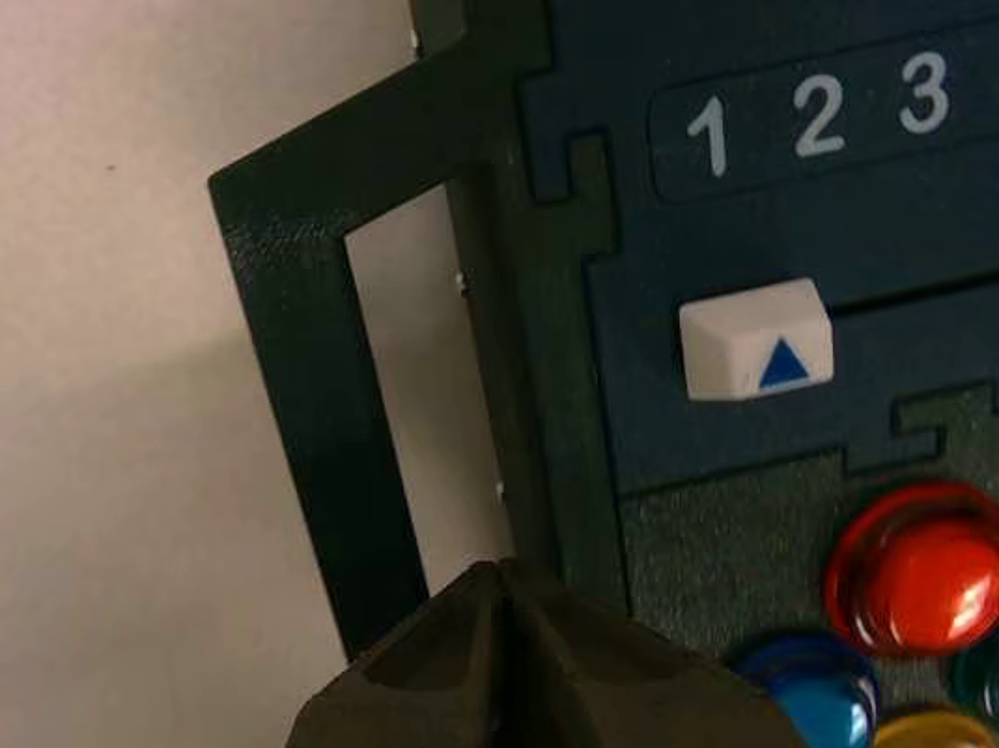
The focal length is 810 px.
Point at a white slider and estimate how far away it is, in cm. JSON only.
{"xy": [757, 342], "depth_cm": 10.7}
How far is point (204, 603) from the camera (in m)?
0.225
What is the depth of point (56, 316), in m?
0.196
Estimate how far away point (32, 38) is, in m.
0.176
